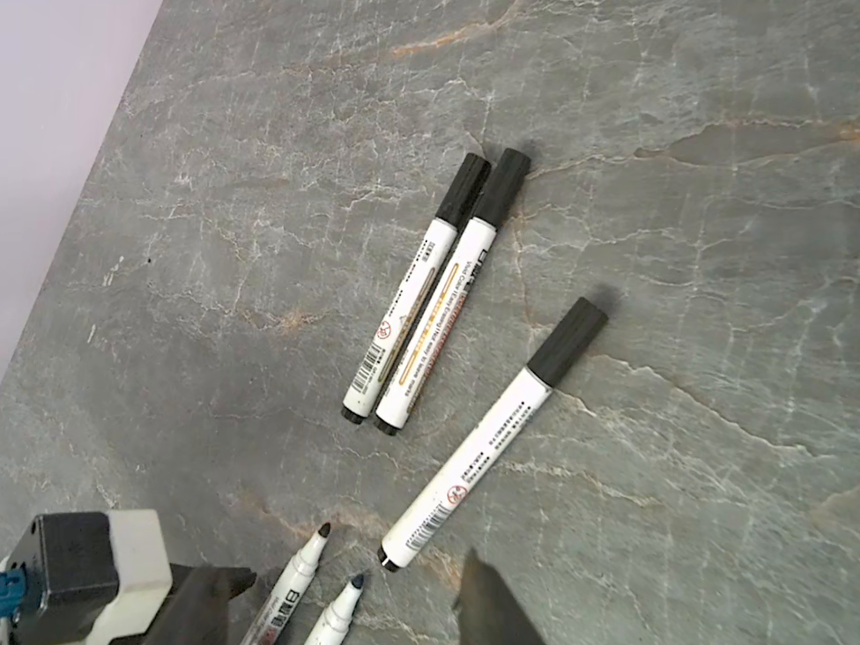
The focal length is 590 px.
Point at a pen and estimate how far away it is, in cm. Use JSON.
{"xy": [535, 384], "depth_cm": 23.3}
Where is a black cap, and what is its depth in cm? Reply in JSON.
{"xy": [470, 179], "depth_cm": 28.7}
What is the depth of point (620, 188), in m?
0.246
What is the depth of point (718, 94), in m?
0.230
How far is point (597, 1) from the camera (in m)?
0.280
